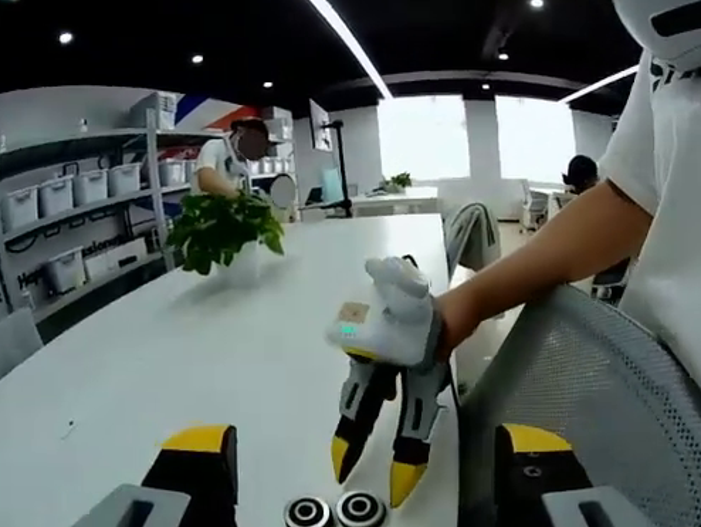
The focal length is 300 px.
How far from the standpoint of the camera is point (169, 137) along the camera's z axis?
2358 mm

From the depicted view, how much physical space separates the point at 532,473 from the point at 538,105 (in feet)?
22.072

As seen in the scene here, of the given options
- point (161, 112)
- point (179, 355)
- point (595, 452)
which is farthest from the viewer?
point (161, 112)

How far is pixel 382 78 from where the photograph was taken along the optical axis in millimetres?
4512

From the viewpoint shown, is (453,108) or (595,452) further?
(453,108)

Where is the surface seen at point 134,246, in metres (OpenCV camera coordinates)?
(-1.893, -0.198, 2.131)

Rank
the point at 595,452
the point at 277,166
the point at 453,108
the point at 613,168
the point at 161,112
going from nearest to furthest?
the point at 595,452 → the point at 613,168 → the point at 161,112 → the point at 277,166 → the point at 453,108

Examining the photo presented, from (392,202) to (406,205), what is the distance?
0.576ft

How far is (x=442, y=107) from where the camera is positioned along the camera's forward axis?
16.922ft

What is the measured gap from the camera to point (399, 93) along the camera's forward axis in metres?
5.214

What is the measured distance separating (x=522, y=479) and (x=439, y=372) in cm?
16.0

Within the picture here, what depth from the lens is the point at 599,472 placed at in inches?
4.42

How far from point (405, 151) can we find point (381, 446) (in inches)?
230.99

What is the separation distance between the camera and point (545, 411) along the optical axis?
19.8 cm

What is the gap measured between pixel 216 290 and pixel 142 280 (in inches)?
88.86

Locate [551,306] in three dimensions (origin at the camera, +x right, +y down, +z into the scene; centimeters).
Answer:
(19.1, 3.7, 24.0)

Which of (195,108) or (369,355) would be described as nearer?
(369,355)

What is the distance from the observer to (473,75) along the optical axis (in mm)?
4262

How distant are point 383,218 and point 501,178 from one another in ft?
14.846

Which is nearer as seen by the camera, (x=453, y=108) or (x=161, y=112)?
(x=161, y=112)

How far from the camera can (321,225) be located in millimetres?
1870

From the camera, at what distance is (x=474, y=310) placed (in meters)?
0.260

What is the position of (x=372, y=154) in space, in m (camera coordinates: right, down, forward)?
(0.400, -2.184, 5.718)
